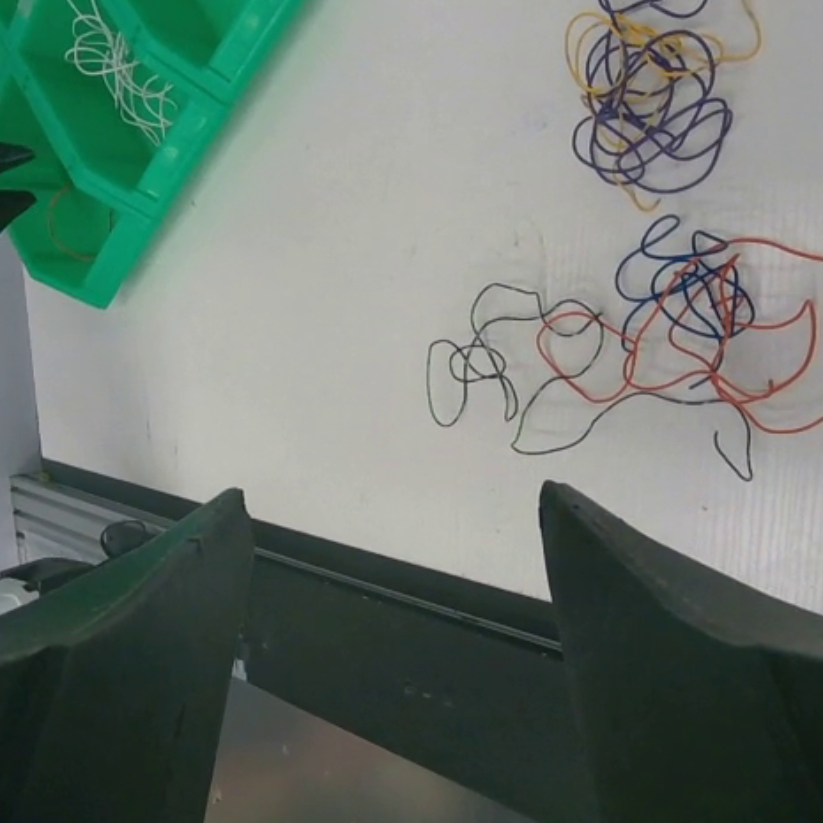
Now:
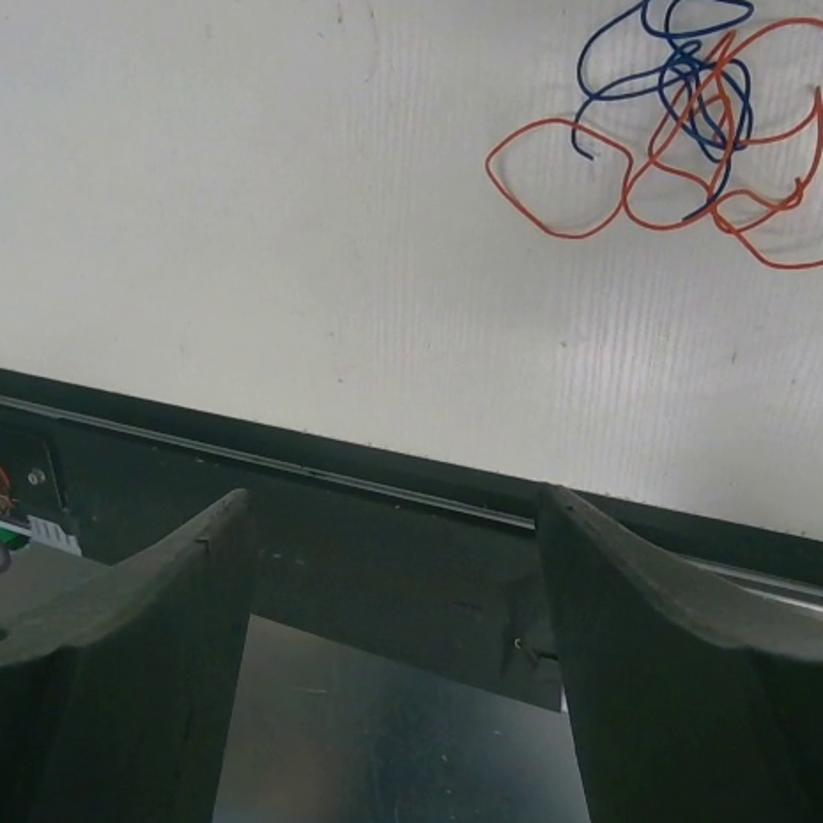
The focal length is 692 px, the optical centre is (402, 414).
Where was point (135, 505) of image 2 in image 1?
[301, 635]
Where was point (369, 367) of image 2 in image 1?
[524, 520]
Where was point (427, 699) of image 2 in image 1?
out of view
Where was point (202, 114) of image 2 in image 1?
[401, 310]
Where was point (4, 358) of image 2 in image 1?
[211, 496]
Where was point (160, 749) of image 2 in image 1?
on the gripper
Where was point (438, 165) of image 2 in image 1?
[592, 353]
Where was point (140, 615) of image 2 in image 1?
on the gripper
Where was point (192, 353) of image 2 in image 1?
[369, 500]
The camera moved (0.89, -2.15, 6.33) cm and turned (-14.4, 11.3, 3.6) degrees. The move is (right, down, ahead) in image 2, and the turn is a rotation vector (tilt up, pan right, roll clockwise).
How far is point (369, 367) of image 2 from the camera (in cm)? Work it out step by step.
Match in image 1: (524, 520)
Lens distortion: small
Corrected for the turn = (524, 520) rotated by (14.4, -11.3, -3.6) degrees = (386, 341)
Parallax in y = 341 - 367 = -26 px
Pixels from centre = 341 - 414 = -73 px
Depth = (focal length * move down - pixels from centre * move ahead) / parallax = (692 * (-2.15) - (-73) * 6.33) / (-26) = (-1487.8 - (-462.09)) / (-26) = -1025.71 / (-26) = 39.5 cm
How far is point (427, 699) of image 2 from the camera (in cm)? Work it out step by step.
Match in image 1: out of view, so can't triangulate
Depth ≈ 49.5 cm
